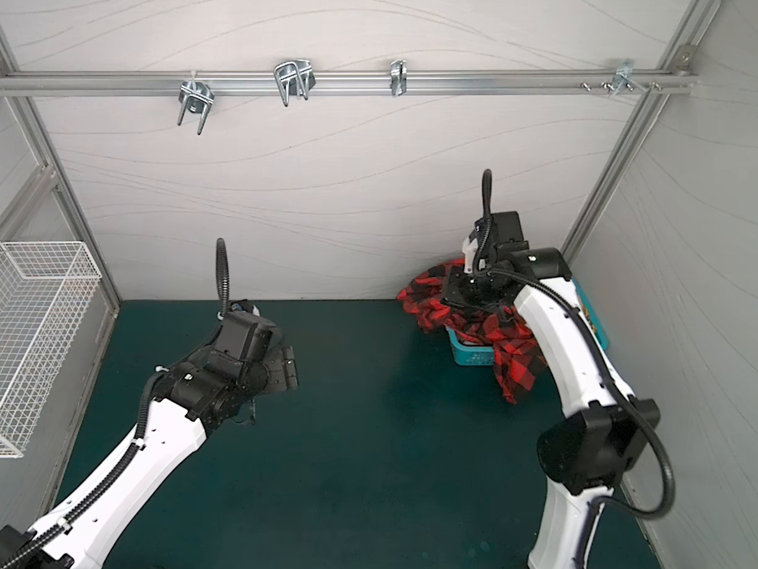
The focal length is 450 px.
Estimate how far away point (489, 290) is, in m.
0.669
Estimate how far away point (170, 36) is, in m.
0.792
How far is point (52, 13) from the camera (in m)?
0.774
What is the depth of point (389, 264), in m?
1.228
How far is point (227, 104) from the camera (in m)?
0.869
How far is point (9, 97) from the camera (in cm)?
84.1
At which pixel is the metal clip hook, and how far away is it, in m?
(399, 83), 0.806 m
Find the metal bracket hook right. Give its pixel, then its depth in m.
(625, 76), 0.787 m
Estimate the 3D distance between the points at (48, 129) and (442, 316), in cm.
87.7
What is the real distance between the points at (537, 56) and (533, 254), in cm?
46.1
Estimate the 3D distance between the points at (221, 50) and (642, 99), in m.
0.807
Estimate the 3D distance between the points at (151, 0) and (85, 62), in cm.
16.9
